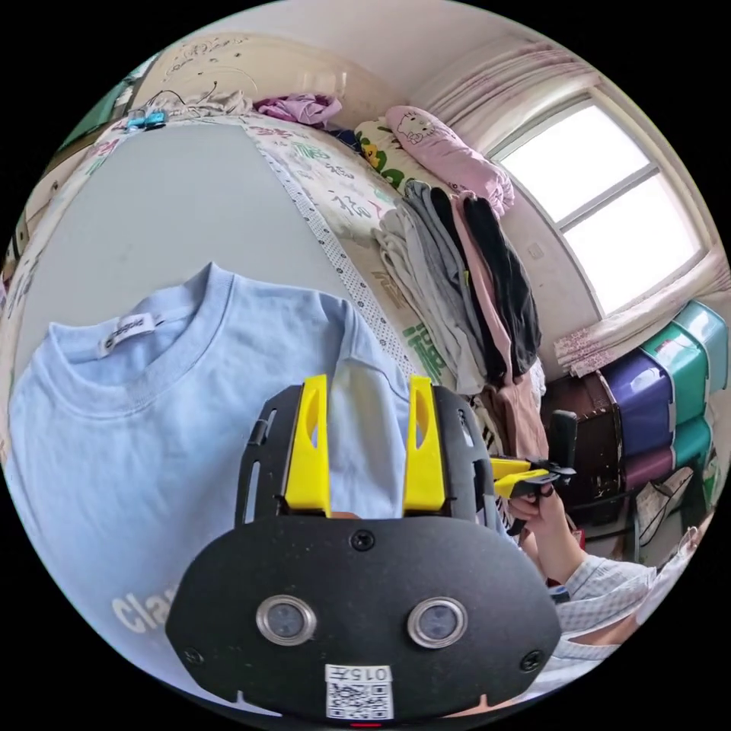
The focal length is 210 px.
Which has more distance from the camera: the spot at pixel <313, 204> or the spot at pixel <241, 197>? Reply in plain English.
=> The spot at pixel <313, 204>, it's more distant.
Which of the spot at pixel <489, 371> and the spot at pixel <242, 374> is the camera farther from? Reply in plain English.
=> The more distant is the spot at pixel <489, 371>.
Distance of the spot at pixel <403, 341> relative to the spot at pixel <313, 204>? A rough figure will do. Reply in plain English.
=> Somewhere around 31 cm.
